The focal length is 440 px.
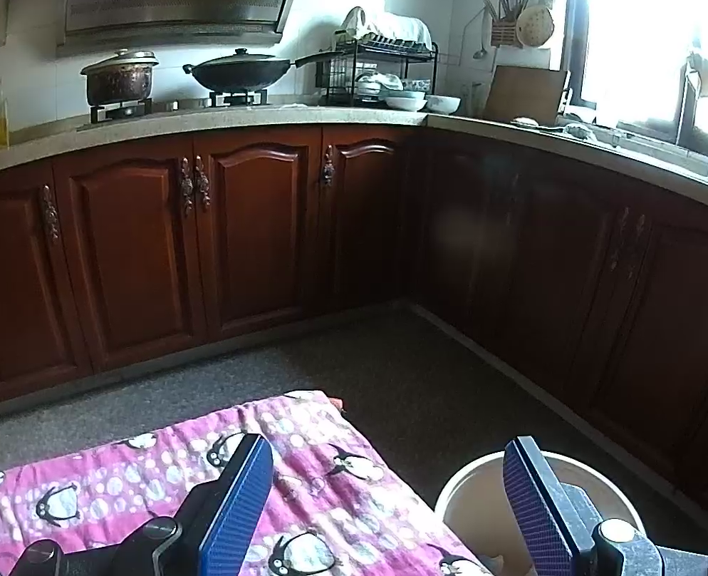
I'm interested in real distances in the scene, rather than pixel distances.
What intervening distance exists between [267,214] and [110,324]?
1.936ft

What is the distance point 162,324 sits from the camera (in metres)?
1.286

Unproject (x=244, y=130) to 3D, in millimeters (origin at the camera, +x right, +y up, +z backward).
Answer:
(-321, 461, -1200)

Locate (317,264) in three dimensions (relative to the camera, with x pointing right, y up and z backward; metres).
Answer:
(-0.126, 0.081, -1.515)

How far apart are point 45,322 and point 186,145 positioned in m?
0.653

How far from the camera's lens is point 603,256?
1.006 meters

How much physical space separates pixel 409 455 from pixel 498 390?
0.433 metres

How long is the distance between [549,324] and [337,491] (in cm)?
103.3

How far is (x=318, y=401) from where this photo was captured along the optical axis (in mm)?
484

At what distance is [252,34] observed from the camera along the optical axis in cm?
155.6

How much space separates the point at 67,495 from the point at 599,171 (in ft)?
3.956

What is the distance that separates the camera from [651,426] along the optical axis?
92.9 cm

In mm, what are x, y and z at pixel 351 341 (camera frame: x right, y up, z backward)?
(-10, -195, -1593)

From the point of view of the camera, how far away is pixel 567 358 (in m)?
1.163

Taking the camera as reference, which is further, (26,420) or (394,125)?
(394,125)

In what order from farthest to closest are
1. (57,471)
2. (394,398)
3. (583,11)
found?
1. (583,11)
2. (394,398)
3. (57,471)

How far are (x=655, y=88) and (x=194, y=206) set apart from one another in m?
1.679

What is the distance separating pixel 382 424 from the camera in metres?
1.211

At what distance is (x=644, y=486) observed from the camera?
930 mm

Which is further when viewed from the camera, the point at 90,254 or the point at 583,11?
the point at 583,11

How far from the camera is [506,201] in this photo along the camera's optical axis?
1.268 m

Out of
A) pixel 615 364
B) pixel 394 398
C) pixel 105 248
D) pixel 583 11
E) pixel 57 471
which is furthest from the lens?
pixel 583 11

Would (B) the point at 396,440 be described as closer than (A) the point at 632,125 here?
Yes
